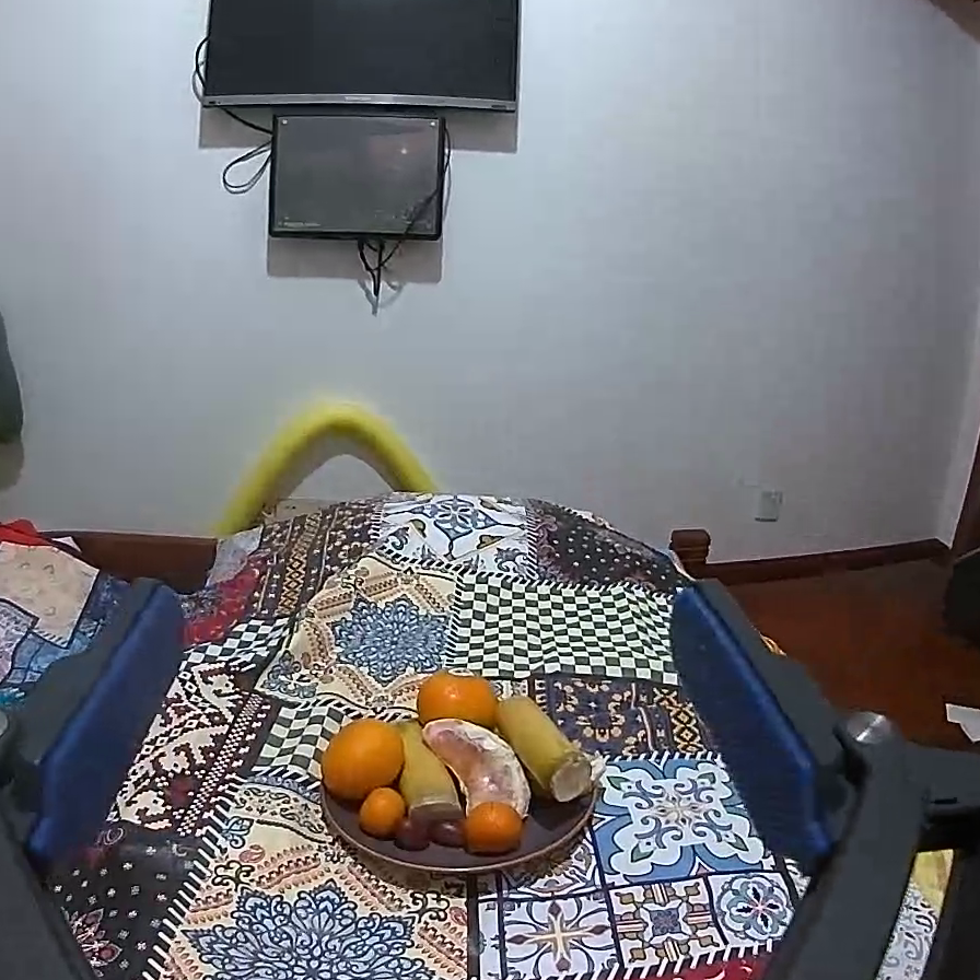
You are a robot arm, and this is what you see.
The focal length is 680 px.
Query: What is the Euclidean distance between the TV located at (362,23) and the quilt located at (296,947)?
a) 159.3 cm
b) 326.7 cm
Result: a
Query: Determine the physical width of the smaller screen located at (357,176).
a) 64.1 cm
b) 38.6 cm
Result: b
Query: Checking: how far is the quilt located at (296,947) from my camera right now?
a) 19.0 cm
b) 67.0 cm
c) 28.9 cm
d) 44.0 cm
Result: c
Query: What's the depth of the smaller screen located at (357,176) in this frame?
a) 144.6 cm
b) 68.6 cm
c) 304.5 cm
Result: a
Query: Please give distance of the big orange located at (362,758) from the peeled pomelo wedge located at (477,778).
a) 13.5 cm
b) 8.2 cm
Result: b
